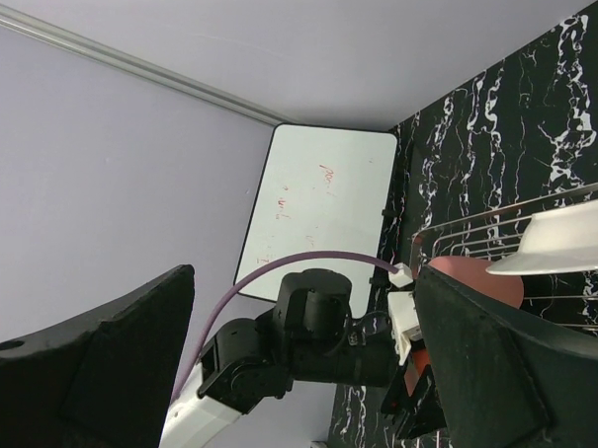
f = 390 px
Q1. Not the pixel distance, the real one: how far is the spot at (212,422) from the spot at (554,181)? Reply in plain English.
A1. Roughly 50.8 centimetres in a straight line.

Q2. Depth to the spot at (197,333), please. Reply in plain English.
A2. About 83.0 centimetres.

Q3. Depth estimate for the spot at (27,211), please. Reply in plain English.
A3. Its depth is about 74.1 centimetres.

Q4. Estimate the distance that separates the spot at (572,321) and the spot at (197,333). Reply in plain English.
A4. I get 67.4 centimetres.

